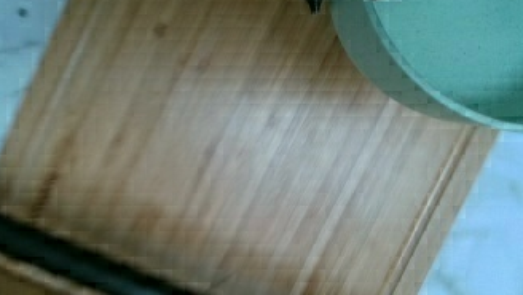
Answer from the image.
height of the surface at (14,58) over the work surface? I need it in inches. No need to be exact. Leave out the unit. 0
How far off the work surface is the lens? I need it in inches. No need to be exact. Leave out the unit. 14
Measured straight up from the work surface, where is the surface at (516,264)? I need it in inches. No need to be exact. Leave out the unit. 0
